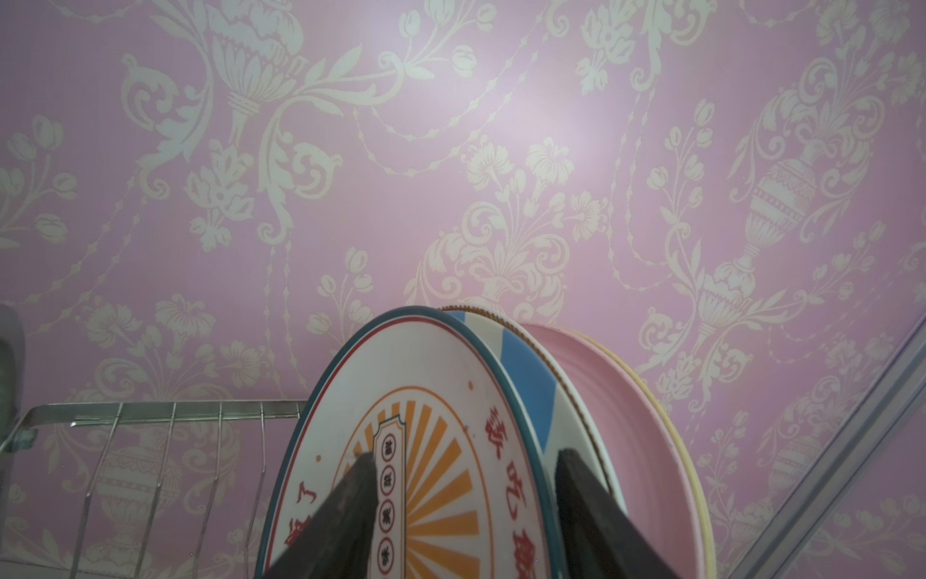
Query: Relative to the gripper, how far over to the left or right is the pink plate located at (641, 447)? Give it in cm. Reply in plain English.
Result: Probably 9.4 centimetres to the right.
Query: What's the approach distance from the fingertips to the pink plate? Give it in cm. Reply in plain English.
Result: That'd be 5.3 centimetres.
